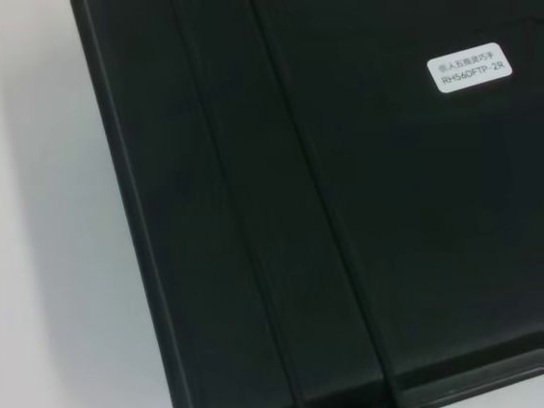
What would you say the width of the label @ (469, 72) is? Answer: approximately 1.4 centimeters
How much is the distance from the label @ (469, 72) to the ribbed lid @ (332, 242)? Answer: approximately 8.2 centimeters
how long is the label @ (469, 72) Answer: approximately 2.8 centimeters
